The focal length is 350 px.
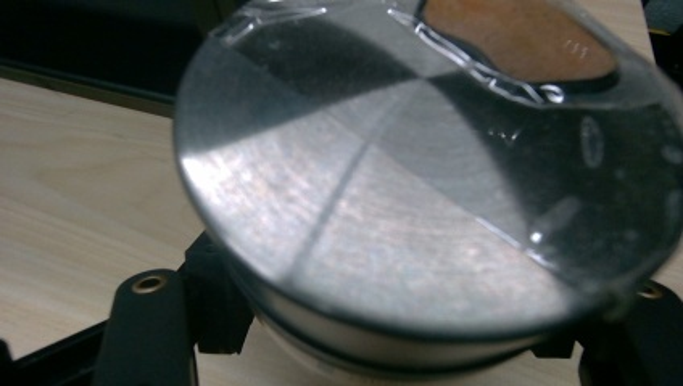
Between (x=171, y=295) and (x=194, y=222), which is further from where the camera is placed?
(x=194, y=222)

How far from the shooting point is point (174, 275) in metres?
0.078

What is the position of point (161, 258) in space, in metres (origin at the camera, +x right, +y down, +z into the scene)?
(-0.099, 0.036, 0.193)

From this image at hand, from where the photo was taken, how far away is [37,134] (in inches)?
9.46

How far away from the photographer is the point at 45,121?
9.69 inches

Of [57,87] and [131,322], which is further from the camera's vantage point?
[57,87]

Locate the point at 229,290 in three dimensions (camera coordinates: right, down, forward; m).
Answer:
(-0.026, 0.023, 0.083)

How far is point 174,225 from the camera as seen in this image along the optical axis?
0.203m

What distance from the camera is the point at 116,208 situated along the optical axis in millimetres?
210

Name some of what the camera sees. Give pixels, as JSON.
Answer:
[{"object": "small jar", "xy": [419, 200]}]

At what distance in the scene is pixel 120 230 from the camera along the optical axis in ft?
0.662

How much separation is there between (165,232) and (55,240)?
0.203ft

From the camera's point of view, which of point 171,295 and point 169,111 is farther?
point 169,111

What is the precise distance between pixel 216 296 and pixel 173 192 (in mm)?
154

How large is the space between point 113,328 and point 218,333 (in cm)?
2.5

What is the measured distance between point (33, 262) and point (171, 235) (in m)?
0.075

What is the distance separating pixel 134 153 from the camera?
231mm

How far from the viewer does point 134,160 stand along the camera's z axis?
0.228 meters
